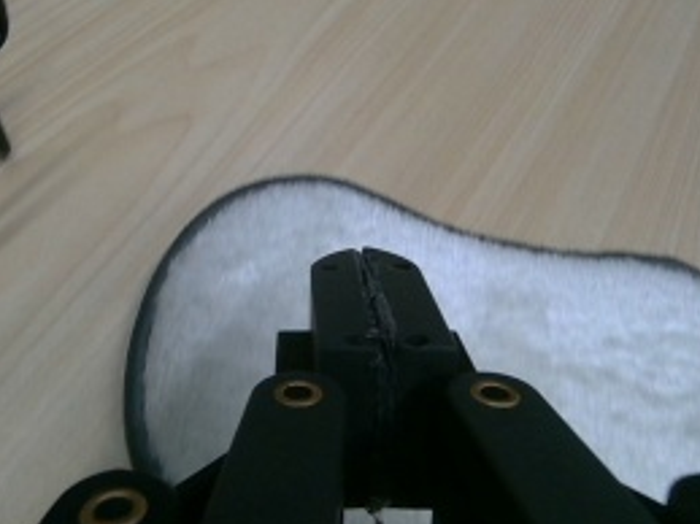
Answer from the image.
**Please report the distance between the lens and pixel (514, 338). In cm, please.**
Pixel (514, 338) sits about 16.6 cm away.

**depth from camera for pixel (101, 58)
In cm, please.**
Looks like 19.0 cm.

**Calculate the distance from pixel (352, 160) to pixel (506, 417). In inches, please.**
That's roughly 5.2 in.

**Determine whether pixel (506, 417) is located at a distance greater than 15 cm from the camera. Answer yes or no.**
No.

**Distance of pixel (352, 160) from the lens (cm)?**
It's 18.8 cm away.

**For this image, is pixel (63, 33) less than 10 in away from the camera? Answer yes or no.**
Yes.

